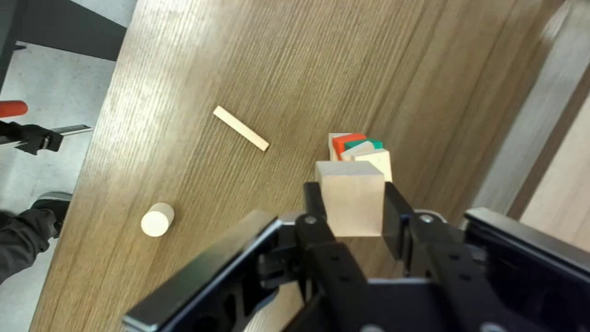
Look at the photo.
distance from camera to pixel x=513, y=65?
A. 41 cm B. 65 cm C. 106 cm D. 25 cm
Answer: A
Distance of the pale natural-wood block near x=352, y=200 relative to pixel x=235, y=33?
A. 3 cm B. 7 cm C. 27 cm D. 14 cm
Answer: C
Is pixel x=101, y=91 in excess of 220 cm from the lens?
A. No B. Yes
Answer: A
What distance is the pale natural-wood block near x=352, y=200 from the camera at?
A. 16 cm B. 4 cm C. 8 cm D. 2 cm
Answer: A
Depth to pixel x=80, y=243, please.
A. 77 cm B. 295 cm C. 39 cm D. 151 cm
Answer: C
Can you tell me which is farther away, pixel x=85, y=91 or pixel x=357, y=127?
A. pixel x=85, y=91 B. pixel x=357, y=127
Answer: A
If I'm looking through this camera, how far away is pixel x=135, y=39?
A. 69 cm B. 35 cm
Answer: B
